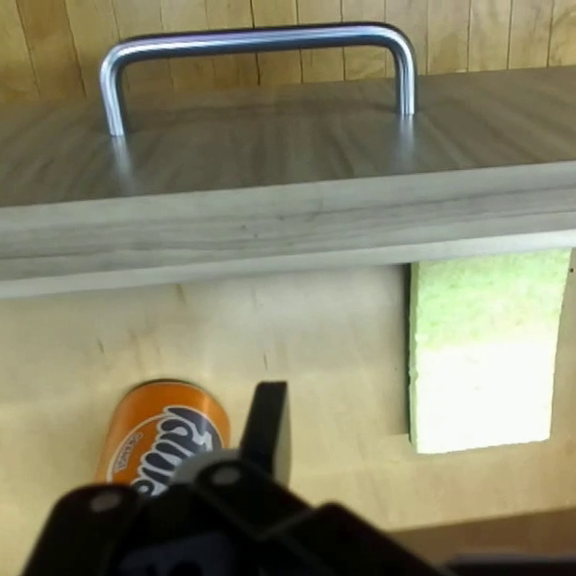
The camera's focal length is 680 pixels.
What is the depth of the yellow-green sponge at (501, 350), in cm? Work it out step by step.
True span: about 7.0 cm
Edge pixels: (408, 349), (557, 352)
Span in the image = sqrt((557 - 408)^2 + (352 - 349)^2) = 149 px
Distance from the camera = focal length * true span / span in the image = 680 * 7.0 / 149 = 31.9 cm
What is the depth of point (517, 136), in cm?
20.8
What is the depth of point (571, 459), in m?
0.38
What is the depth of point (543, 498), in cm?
38.9
